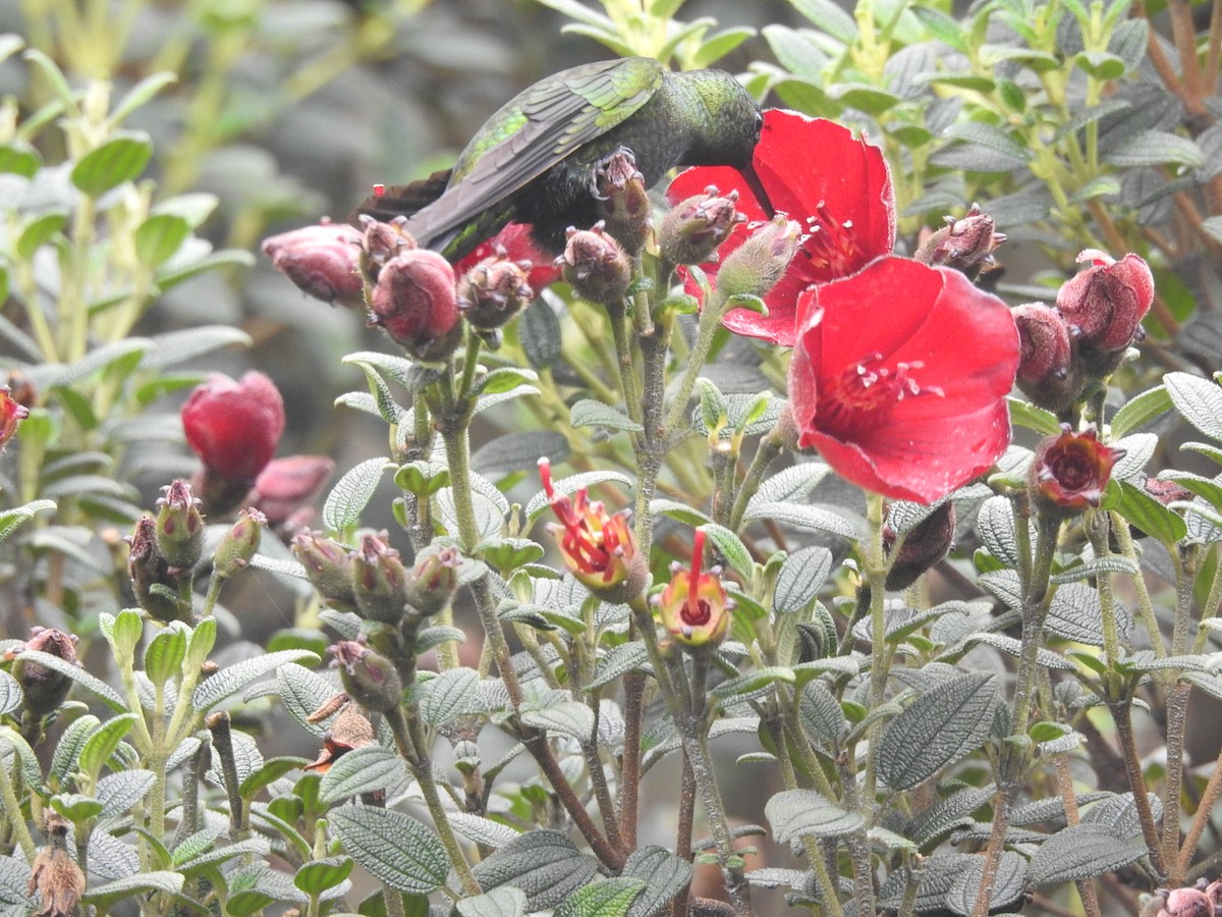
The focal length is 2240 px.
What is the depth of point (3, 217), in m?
0.662
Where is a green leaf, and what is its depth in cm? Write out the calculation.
Location: (243, 675)
Endpoints: (190, 699), (308, 650)
Apparent size = √((308 - 190)² + (699 - 650)²) = 128 px
True size ≈ 2.5 cm
Depth = focal length × true size / apparent size = 2240 × 2.5 / 128 = 43.8 cm
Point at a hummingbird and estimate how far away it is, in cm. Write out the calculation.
Location: (574, 149)
Endpoints: (358, 212), (746, 94)
Apparent size = √((746 - 358)² + (212 - 94)²) = 406 px
True size ≈ 9.6 cm
Depth = focal length × true size / apparent size = 2240 × 9.6 / 406 = 53.0 cm
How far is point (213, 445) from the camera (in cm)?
55.5
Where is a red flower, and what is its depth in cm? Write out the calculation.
Location: (904, 377)
Endpoints: (866, 269), (946, 491)
Apparent size = √((946 - 866)² + (491 - 269)²) = 236 px
True size ≈ 4.5 cm
Depth = focal length × true size / apparent size = 2240 × 4.5 / 236 = 42.7 cm
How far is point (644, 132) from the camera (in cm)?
54.5
